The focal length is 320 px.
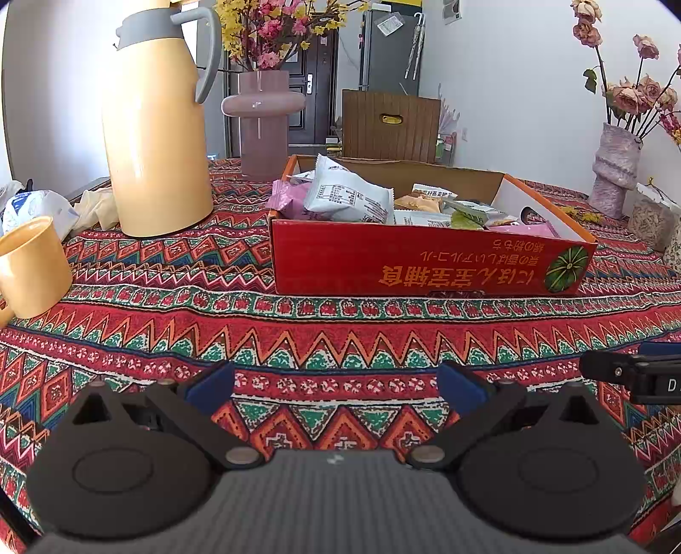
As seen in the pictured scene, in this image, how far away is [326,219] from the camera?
24.7cm

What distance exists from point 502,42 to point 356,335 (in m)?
1.804

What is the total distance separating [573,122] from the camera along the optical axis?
81.6cm

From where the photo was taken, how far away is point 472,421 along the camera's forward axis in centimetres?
7.2

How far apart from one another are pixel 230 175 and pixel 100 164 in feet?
9.724

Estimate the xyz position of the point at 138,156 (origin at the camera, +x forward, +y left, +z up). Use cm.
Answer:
(29.6, 22.9, 14.8)

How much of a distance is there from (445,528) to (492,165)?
180.4 cm

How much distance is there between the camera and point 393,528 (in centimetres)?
4.0

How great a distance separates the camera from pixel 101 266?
293 mm

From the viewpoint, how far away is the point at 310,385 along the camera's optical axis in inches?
7.72

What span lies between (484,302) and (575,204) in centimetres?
61.3

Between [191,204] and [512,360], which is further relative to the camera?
[191,204]

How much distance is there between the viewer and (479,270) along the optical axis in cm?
26.1

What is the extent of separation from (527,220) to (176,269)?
438 mm

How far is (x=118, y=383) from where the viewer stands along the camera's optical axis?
0.580 feet

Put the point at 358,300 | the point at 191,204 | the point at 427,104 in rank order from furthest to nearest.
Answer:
the point at 427,104
the point at 191,204
the point at 358,300

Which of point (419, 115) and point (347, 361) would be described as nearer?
point (347, 361)

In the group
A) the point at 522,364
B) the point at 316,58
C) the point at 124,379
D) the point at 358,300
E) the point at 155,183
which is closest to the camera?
the point at 124,379

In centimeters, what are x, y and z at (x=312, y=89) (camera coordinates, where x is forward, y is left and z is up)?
(408.2, 35.9, 288.3)

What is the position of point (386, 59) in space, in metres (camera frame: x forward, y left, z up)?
(2.464, -0.476, 2.141)

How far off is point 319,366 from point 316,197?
0.391 ft

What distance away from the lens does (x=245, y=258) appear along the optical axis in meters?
0.315

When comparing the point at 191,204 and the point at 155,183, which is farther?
the point at 191,204
